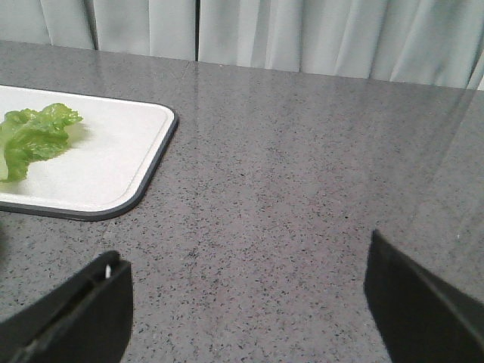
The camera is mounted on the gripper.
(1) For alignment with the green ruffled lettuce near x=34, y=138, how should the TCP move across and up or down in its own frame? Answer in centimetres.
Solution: 23.8 cm left; 4.1 cm down
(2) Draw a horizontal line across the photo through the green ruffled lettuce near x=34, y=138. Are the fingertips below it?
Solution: Yes
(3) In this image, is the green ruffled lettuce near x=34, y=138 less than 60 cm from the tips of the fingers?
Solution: Yes
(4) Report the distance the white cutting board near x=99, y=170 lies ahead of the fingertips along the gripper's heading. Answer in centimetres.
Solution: 28.8 cm
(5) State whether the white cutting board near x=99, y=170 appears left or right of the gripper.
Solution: Left
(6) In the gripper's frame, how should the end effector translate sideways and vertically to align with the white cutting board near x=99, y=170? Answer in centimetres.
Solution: 16.0 cm left; 7.1 cm down
